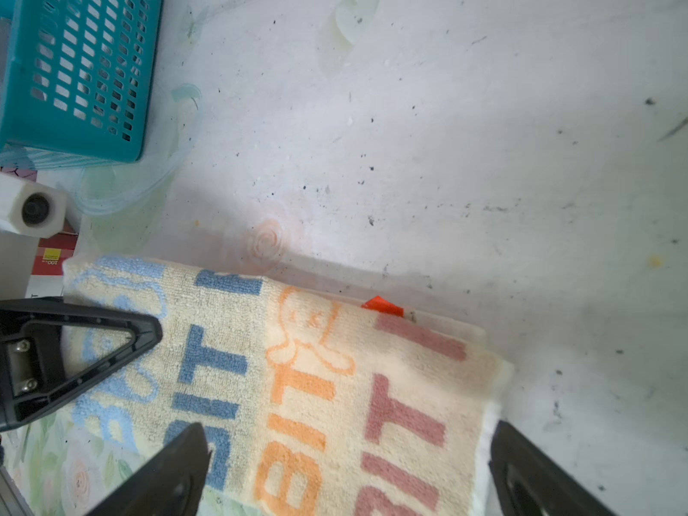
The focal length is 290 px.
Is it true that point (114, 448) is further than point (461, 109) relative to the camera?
Yes

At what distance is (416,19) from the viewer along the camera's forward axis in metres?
0.176

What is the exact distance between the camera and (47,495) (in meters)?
0.372

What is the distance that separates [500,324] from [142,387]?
8.56 inches

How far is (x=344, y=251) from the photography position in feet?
0.604

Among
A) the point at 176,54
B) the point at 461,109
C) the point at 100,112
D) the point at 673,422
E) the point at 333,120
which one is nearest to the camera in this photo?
the point at 673,422

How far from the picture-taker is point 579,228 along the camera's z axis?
0.414 ft

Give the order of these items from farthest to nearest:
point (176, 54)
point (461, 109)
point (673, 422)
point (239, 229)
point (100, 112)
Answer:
point (176, 54)
point (100, 112)
point (239, 229)
point (461, 109)
point (673, 422)

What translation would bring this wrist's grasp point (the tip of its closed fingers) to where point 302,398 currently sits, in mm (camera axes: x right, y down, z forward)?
(-24, 18, 67)

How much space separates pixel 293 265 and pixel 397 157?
9.6 centimetres

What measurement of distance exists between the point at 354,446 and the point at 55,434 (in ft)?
1.528

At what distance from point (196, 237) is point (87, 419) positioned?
0.145 metres

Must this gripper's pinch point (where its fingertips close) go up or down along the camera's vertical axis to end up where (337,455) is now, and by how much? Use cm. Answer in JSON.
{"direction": "down", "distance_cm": 4.3}

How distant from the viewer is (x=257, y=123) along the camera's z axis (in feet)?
0.777

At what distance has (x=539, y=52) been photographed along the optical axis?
142mm

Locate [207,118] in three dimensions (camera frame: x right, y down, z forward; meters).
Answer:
(-0.123, -0.118, 0.270)

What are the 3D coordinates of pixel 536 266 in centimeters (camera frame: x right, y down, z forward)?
(8.9, 0.4, 13.2)

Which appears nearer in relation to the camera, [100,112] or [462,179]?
[462,179]

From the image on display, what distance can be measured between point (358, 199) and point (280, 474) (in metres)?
0.158

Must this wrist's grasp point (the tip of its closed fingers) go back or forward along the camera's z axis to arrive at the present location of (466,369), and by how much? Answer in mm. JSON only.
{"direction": "forward", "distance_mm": 37}

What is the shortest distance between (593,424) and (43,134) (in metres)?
0.400

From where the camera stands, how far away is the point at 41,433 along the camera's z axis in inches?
15.58

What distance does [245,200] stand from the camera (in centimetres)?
23.5

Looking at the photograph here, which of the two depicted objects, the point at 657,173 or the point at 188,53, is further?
the point at 188,53

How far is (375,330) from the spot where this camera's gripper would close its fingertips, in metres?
0.058

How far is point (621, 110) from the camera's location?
4.88 inches

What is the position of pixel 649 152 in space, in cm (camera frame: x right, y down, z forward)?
(12.4, -4.0, 11.8)
